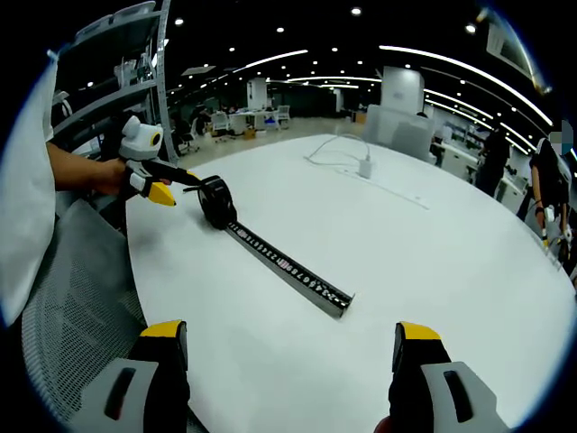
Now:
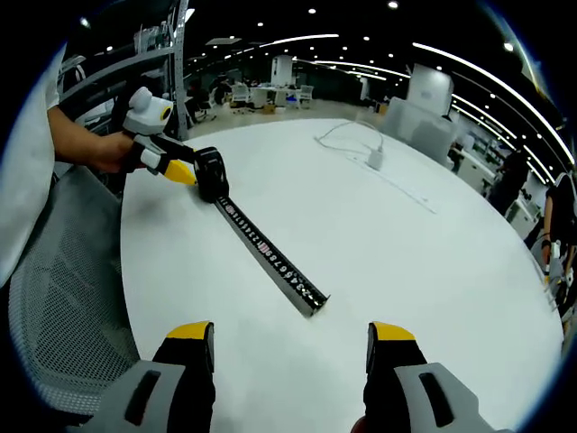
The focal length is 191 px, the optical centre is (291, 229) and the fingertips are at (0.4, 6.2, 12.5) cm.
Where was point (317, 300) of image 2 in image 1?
[343, 301]
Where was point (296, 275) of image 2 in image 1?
[319, 283]
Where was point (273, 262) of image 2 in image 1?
[295, 275]
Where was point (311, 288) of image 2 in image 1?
[335, 291]
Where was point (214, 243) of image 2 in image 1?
[230, 265]
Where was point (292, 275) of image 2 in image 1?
[316, 284]
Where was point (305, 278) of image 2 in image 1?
[328, 284]
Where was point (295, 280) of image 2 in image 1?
[319, 287]
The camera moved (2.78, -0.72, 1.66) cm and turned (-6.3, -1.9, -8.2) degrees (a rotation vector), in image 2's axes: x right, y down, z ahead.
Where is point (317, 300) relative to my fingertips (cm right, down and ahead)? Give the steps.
Match in image 1: (343, 301)
Lens distortion: too large to triangulate
Depth ≈ 18.8 cm
Right of the camera ≈ 2.7 cm
Down from the camera ≈ 7.4 cm
From the fingertips = (right, down, depth) − fingertips = (2.7, 7.4, 18.8) − (0.4, 6.2, 12.5) = (2.3, 1.2, 6.3) cm
Would the fingertips close on that exact spot? no
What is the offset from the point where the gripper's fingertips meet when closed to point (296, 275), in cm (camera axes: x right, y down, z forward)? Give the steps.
Match in image 1: (319, 283)
Lens distortion: small
With the camera's turn undone = (319, 283) rotated by (6.3, 1.9, 8.2) degrees = (318, 265)
Disparity in x = 318 − 296 = 22 px
Pixels from centre = 318 − 291 = 27 px
Depth = (focal length × move right − pixels from centre × move ahead) ÷ disparity = (191 × 2.78 − 27 × 1.66) ÷ 22 = (530.98 − 44.82) ÷ 22 = 486.16 ÷ 22 = 22.1 cm
Right of the camera = (x − centre x) × depth ÷ focal length = (296 − 291) × 22.1 ÷ 191 = 0.6 cm
Down from the camera = (y − centre y) × depth ÷ focal length = (275 − 229) × 22.1 ÷ 191 = 5.3 cm
From the fingertips = (right, down, depth) − fingertips = (0.6, 5.3, 22.1) − (0.4, 6.2, 12.5) = (0.2, -0.9, 9.6) cm
Would the fingertips close on that exact spot? no
